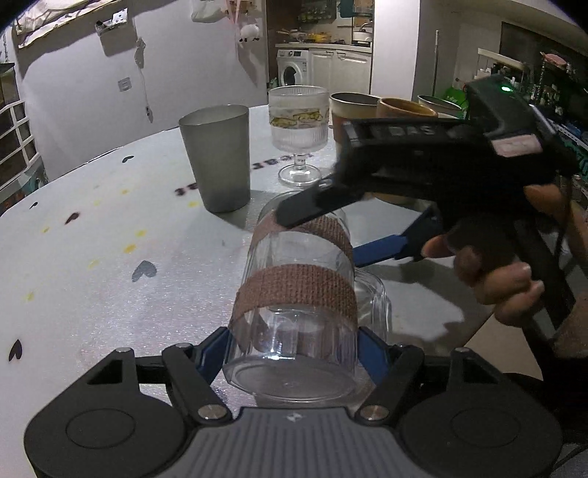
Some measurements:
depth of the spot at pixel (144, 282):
235 millimeters.
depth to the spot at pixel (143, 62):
751 millimeters.
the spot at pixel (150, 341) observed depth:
193 millimeters.
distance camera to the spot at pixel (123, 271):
245 millimeters.
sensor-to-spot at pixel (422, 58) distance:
1272 millimeters.
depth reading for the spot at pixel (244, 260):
252 millimeters.
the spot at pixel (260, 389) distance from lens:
126 millimeters.
